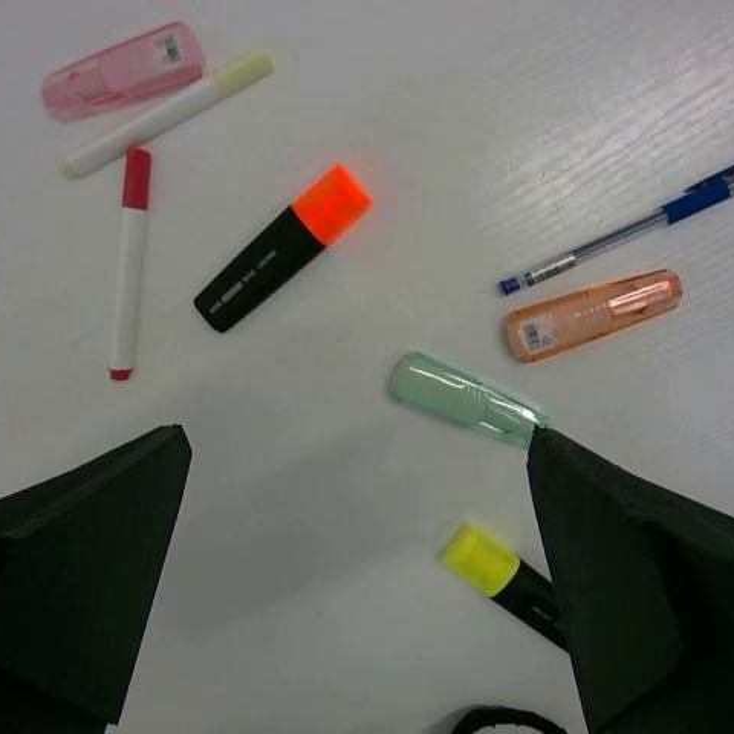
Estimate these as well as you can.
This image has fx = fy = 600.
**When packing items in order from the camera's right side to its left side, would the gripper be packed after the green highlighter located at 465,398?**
yes

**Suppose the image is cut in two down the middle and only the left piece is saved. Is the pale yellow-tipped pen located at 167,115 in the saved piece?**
yes

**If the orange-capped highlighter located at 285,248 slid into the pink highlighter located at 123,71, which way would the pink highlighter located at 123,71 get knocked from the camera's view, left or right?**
left

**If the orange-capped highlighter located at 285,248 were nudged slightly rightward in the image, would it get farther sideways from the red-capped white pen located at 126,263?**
yes

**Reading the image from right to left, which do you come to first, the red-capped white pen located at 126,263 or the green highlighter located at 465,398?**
the green highlighter

